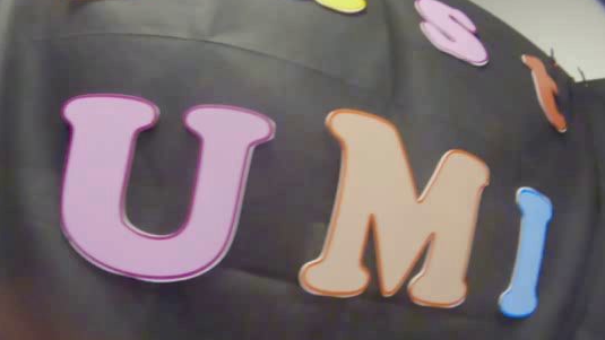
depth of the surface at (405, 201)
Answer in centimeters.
Maybe 53.3 cm.
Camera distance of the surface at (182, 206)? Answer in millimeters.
Close to 477 mm.
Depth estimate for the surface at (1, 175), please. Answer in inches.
It's roughly 17.0 in from the lens.
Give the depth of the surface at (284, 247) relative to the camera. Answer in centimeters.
48.6 cm.
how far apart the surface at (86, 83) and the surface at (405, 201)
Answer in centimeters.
Roughly 50.9 cm.
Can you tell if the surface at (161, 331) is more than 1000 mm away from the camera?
no
